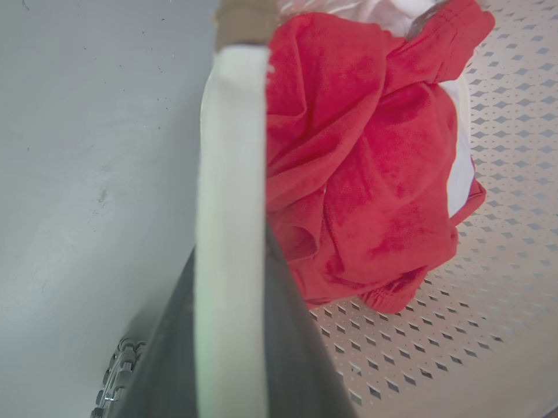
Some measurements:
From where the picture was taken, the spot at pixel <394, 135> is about 20.4 cm away.
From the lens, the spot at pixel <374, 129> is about 20.3 cm away.
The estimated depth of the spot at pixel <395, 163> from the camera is 20.4 cm.
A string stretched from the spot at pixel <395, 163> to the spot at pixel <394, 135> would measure 1.9 cm.
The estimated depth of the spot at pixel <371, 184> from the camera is 20.1 cm.
